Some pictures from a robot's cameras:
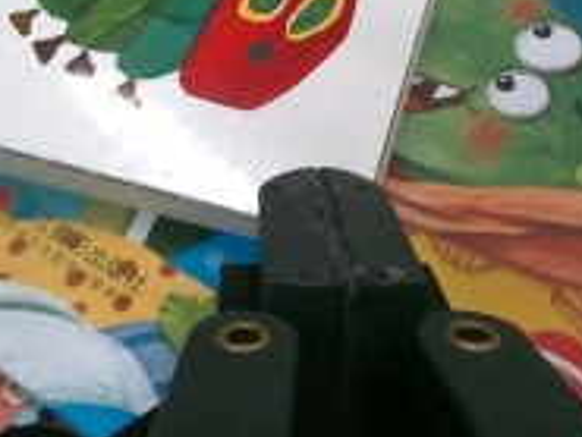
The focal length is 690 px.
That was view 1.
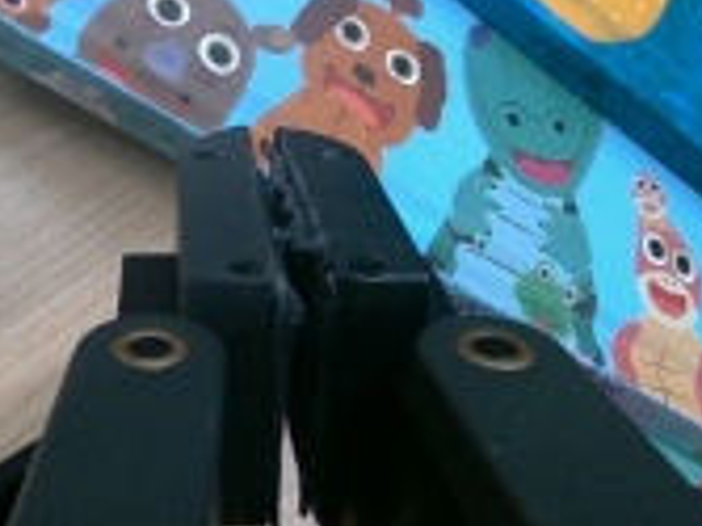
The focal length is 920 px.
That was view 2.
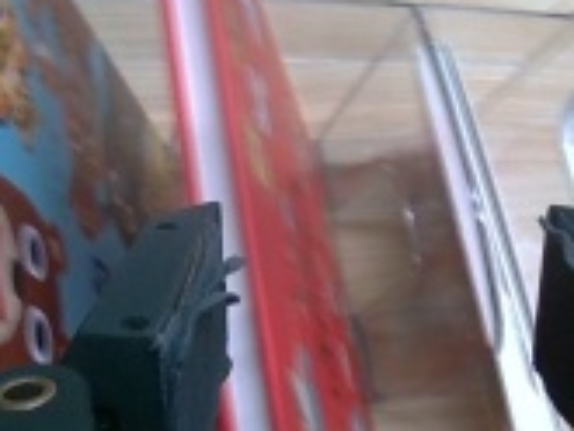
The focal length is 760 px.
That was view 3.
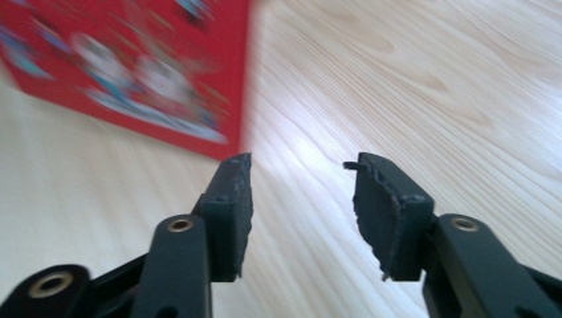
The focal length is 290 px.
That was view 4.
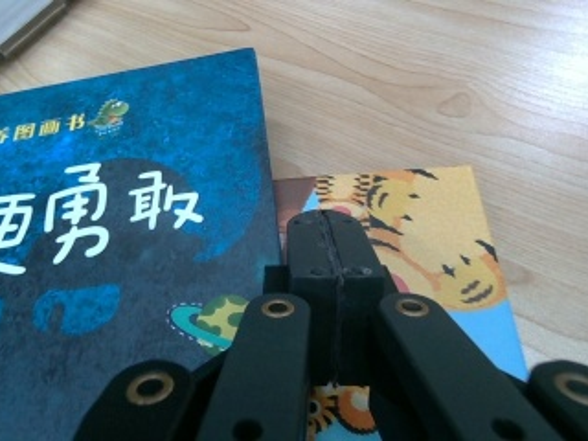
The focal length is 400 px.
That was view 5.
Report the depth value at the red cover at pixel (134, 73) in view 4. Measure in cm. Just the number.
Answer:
17.4
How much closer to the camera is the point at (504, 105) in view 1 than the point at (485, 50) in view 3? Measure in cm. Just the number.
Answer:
21.4
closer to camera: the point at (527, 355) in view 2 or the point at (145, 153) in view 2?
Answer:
point at (527, 355) in view 2
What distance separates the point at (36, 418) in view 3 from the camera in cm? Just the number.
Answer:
6.5
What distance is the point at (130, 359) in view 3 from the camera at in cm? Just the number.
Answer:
7.2
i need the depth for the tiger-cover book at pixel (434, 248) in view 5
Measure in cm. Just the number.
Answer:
11.3
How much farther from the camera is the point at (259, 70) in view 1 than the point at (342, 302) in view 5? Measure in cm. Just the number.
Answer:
4.1
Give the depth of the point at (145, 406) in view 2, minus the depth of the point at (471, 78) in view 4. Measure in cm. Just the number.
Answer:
-13.5
